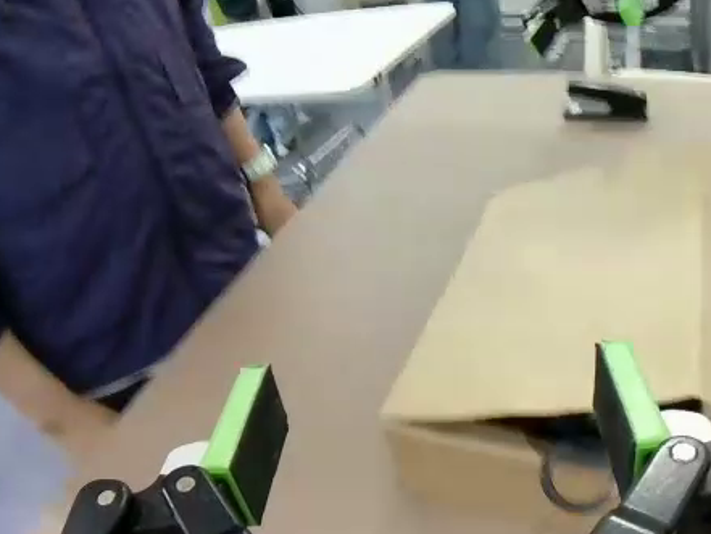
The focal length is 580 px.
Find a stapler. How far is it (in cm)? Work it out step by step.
Position in the image: (594, 100)
Edge pixels: (606, 80), (606, 119)
Apparent span = 119 - 80 = 39 px
Actual span ≈ 5.5 cm
Depth = focal length * actual span / apparent span = 580 * 5.5 / 39 = 81.8 cm
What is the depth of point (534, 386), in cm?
31.0
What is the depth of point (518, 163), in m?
0.713
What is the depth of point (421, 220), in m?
0.638
